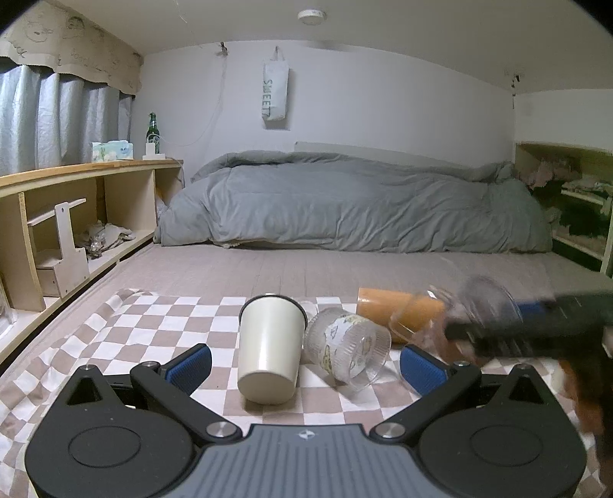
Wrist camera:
Would the right arm have the shorter reach to the checkered cloth at (135, 327), if arms stood at the photo's left and right edges?
no
In a list sorted by increasing x-coordinate, would an object exactly at the image centre come before or after the checkered cloth at (135, 327)?
after
